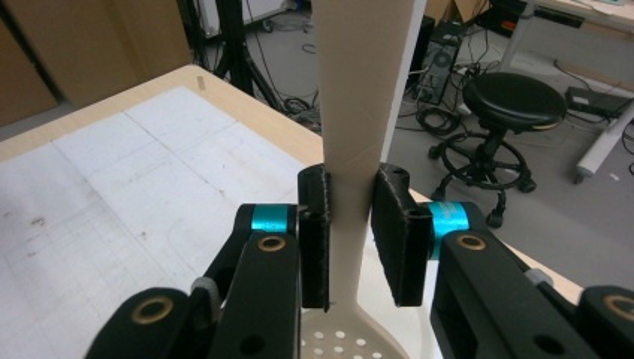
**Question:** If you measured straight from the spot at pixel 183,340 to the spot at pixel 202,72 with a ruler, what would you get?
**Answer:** about 80.8 cm

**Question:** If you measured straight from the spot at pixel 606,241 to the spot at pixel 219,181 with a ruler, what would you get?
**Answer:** about 144.5 cm

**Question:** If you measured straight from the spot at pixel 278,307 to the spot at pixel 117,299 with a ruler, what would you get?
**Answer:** about 41.4 cm

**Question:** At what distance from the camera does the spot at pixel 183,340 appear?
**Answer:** about 5.0 cm

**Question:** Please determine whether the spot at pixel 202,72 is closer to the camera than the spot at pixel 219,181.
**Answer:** no

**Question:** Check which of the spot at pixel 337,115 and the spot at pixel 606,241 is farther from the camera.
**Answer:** the spot at pixel 606,241

